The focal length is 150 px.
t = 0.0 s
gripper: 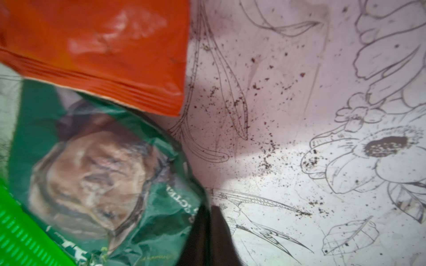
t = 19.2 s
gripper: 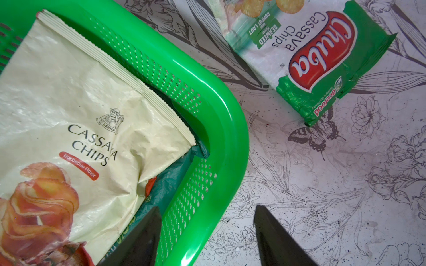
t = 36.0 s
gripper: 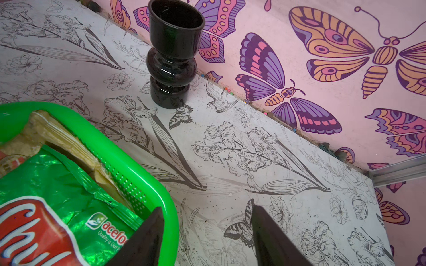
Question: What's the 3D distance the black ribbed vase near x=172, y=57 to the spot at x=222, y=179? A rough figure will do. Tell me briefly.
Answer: About 240 mm.

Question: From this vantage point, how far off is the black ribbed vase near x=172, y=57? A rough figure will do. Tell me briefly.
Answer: 266 mm.

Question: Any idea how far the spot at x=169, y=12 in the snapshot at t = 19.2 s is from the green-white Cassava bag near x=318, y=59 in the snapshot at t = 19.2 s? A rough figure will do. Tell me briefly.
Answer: roughly 227 mm

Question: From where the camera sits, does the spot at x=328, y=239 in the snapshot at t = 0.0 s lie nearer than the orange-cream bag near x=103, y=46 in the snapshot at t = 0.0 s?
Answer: nope

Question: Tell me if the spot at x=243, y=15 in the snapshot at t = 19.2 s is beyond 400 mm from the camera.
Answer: nope

